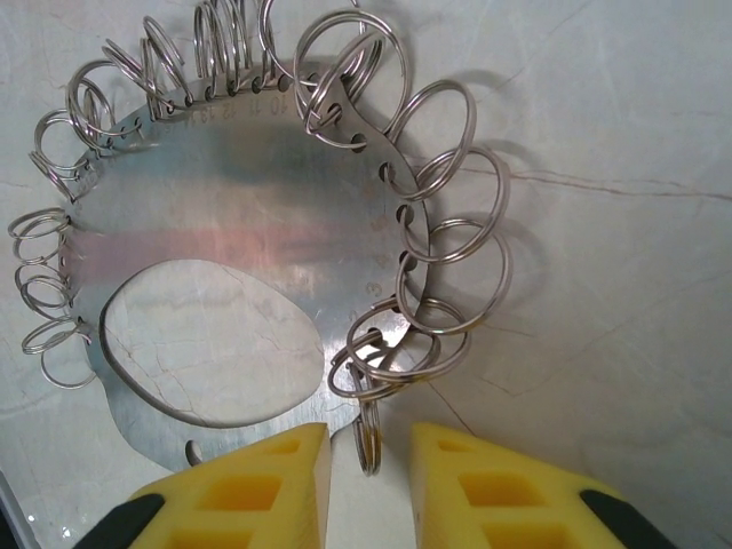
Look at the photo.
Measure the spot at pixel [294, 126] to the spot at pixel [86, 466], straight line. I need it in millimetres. 179
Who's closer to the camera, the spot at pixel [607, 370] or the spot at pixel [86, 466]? spot at pixel [607, 370]
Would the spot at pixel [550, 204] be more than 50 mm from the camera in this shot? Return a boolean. True
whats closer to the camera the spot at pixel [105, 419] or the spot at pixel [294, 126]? spot at pixel [294, 126]
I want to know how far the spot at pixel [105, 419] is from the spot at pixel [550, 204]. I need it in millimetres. 183
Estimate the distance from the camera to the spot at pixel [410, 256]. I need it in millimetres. 90
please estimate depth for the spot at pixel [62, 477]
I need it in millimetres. 210
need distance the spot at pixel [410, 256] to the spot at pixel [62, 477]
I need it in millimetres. 216
